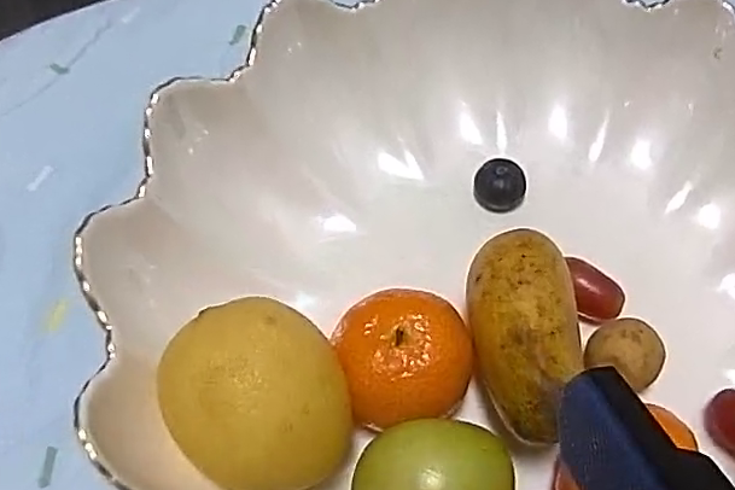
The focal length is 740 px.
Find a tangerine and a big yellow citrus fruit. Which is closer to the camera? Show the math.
Tangerine: pixel (402, 345), depth ≈ 21.7 cm
Big yellow citrus fruit: pixel (255, 404), depth ≈ 19.2 cm
Depths: 19.2 < 21.7
Closer: big yellow citrus fruit
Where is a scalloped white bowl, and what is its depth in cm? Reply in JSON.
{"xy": [315, 176], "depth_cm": 28.9}
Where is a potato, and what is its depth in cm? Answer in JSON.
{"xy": [523, 324], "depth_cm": 20.4}
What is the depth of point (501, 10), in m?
0.29
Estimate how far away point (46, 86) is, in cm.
36.8
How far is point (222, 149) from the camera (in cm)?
27.1
